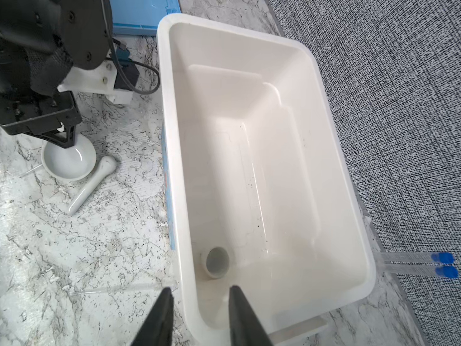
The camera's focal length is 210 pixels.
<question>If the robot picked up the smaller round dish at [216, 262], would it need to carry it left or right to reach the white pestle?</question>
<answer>left</answer>
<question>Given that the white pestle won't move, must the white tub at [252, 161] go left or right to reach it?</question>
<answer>left</answer>
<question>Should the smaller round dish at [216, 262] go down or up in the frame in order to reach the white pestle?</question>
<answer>up</answer>
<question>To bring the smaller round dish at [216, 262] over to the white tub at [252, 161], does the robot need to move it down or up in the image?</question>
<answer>up</answer>
